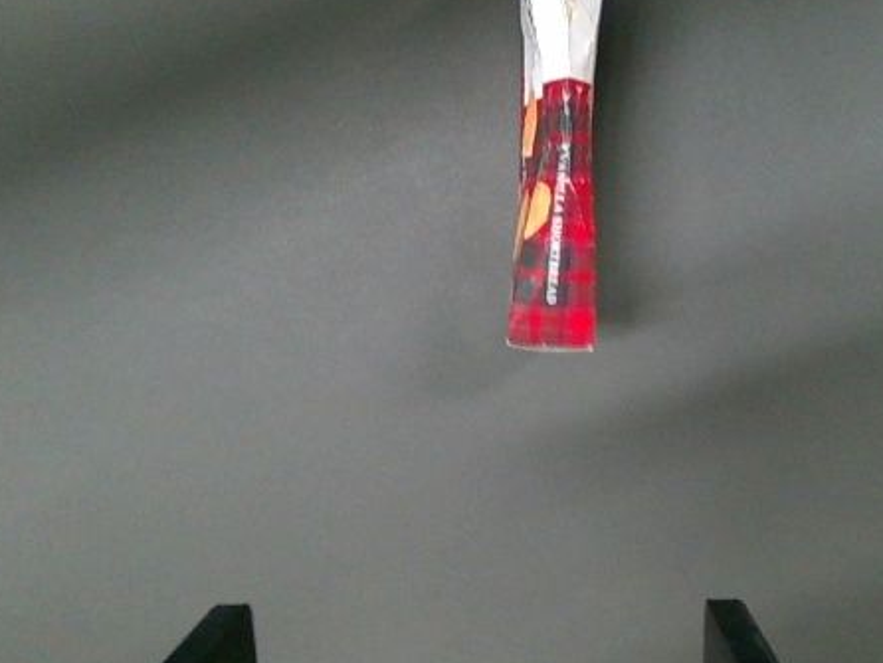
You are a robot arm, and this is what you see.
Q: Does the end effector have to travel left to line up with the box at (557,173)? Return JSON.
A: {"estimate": false}
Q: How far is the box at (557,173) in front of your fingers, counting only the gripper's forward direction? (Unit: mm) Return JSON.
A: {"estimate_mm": 198}
